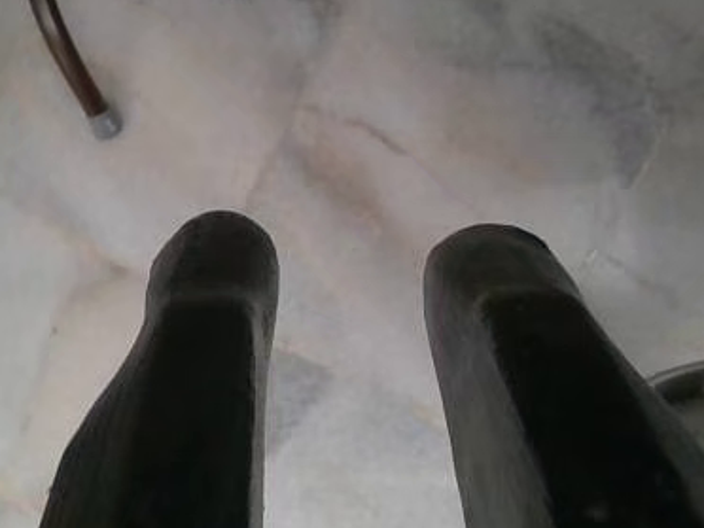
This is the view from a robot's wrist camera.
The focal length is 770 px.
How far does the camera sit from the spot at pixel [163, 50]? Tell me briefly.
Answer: The camera is 25.8 in from the spot at pixel [163, 50].
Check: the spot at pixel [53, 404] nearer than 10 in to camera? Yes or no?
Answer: No.
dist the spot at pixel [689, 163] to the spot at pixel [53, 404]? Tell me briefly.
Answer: ~22.6 in
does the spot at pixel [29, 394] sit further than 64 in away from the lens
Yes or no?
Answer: No.
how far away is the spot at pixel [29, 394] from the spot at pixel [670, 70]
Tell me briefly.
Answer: 24.0 in or so.
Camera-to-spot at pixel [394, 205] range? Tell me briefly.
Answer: I'd say 25.2 in.
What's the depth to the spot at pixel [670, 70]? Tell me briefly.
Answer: Somewhere near 24.2 in.
